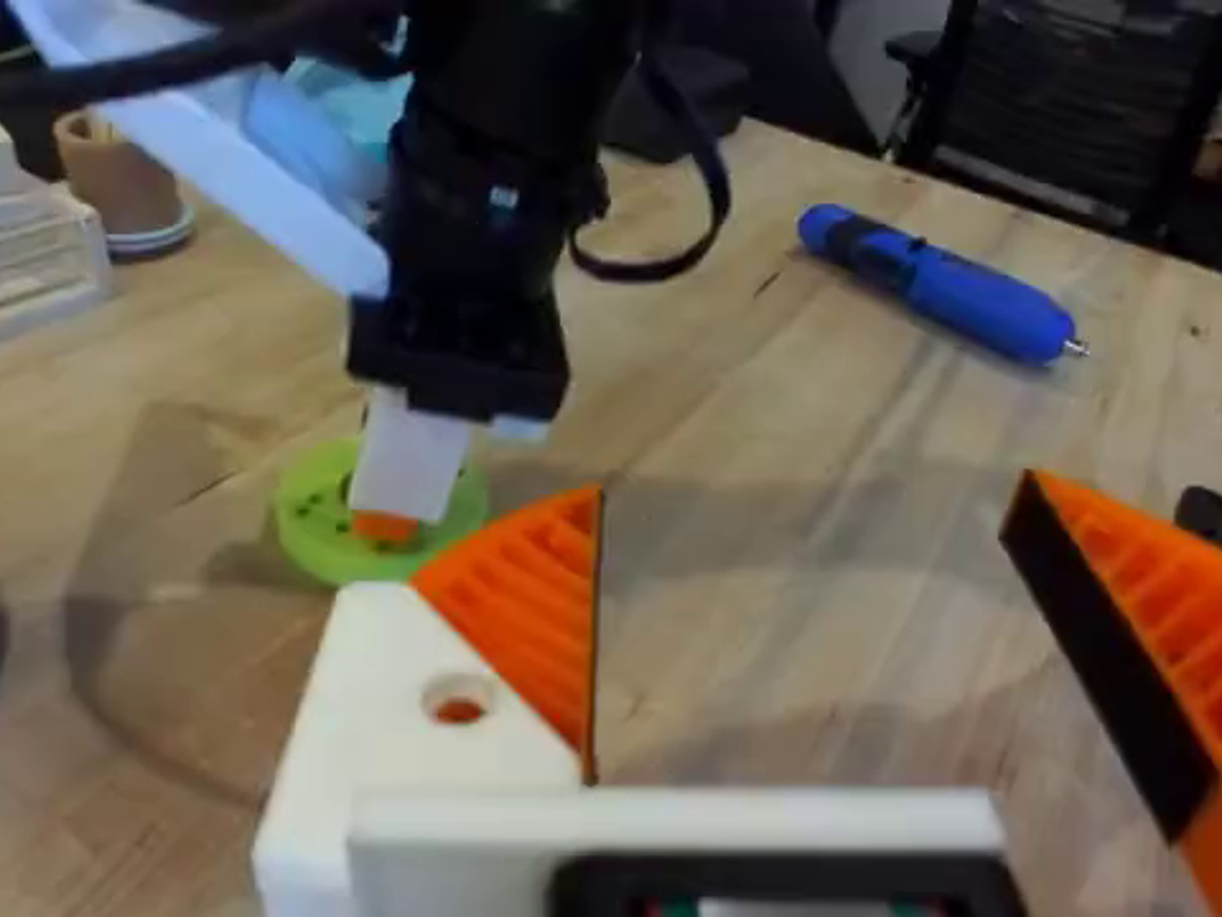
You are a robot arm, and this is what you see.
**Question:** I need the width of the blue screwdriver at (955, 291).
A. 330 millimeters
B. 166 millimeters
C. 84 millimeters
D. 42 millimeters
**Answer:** D.

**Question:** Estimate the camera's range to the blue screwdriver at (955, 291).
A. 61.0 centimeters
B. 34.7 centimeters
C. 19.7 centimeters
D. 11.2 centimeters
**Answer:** A.

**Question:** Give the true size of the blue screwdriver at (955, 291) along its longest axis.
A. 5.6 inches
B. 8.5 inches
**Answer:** B.

